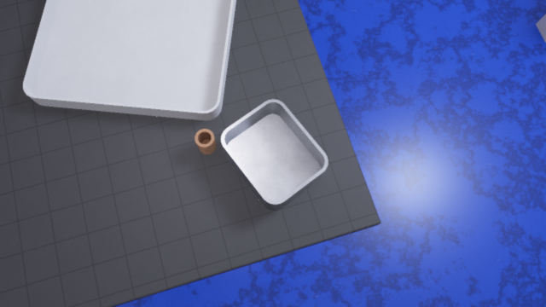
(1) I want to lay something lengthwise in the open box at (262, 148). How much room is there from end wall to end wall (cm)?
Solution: 14 cm
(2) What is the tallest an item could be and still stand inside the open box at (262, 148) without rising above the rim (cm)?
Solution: 5 cm
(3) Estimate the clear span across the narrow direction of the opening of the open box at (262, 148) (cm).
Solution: 11 cm
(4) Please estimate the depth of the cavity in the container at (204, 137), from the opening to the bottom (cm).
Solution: 4 cm
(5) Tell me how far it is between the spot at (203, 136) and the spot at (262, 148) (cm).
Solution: 10 cm
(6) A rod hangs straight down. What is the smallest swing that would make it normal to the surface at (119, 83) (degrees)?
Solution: 0°
